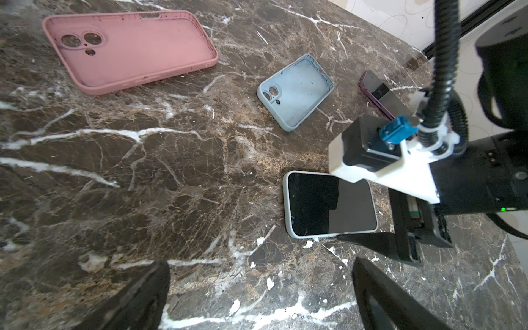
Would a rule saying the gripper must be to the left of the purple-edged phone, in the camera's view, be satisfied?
Yes
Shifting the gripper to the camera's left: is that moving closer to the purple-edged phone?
No
